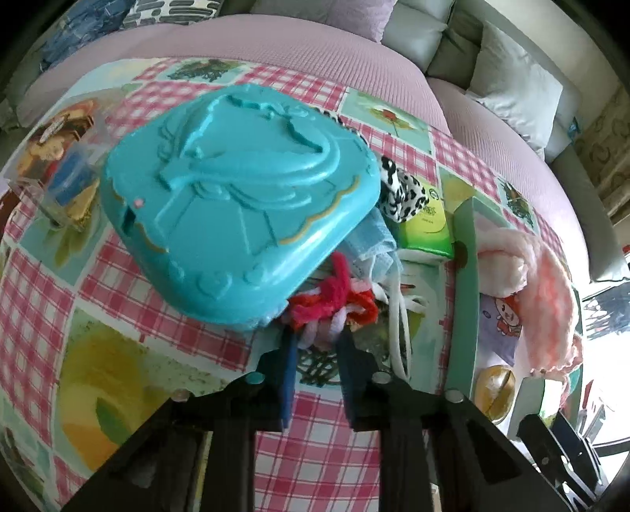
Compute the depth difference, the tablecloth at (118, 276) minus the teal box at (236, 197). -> 6.1 cm
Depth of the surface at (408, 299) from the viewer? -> 15.0 cm
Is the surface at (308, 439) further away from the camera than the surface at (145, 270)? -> Yes
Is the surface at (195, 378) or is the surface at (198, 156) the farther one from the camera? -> The surface at (195, 378)
